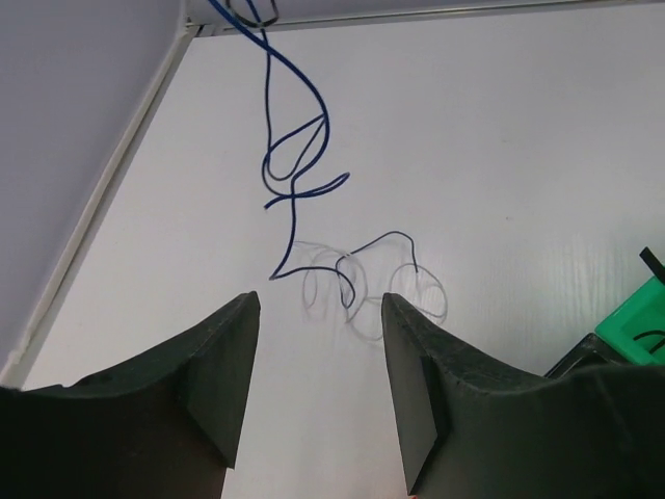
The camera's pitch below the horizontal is 60 deg.
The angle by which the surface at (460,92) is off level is 0 deg.
